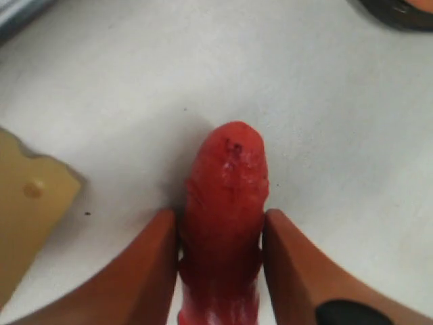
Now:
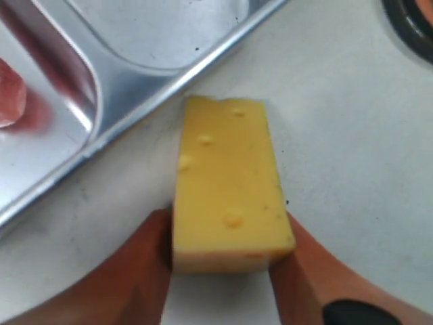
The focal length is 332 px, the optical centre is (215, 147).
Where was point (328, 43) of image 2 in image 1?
out of view
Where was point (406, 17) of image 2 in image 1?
out of view
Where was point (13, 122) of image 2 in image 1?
out of view
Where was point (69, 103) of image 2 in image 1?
out of view
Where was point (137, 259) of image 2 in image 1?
on the gripper
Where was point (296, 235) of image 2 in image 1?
on the gripper
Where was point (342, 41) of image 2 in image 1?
out of view
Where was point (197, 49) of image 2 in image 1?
out of view
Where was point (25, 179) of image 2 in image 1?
out of view
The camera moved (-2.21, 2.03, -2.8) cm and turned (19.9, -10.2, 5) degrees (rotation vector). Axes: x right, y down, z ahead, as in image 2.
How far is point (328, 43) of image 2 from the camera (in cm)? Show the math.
In image 1: out of view, so can't triangulate
Depth ≈ 15.2 cm
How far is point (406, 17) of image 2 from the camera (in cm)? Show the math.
In image 1: out of view, so can't triangulate
Depth ≈ 15.1 cm
